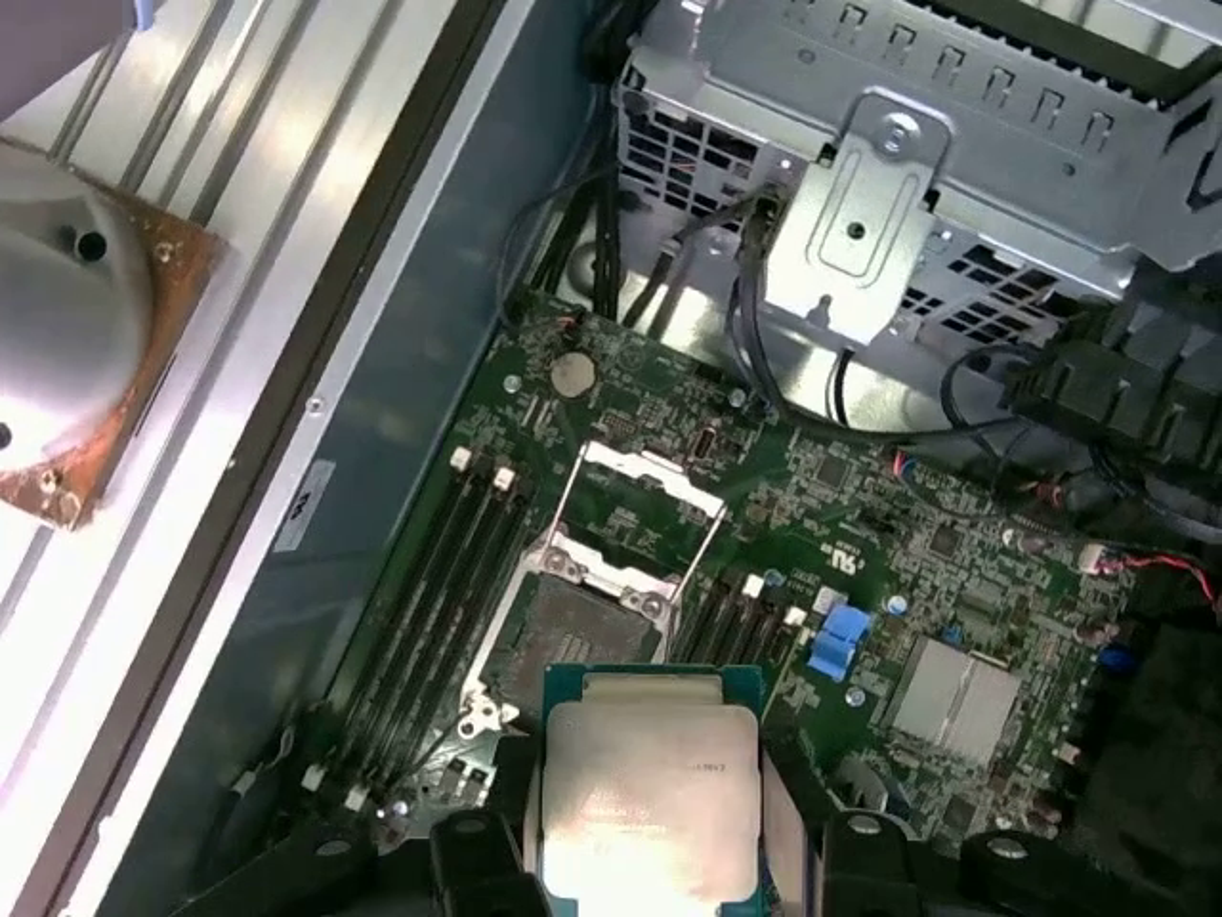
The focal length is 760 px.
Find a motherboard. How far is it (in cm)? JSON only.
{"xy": [617, 511], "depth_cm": 33.7}
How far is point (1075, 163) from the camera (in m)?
0.261
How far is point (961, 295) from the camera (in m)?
0.312
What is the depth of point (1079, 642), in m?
0.331
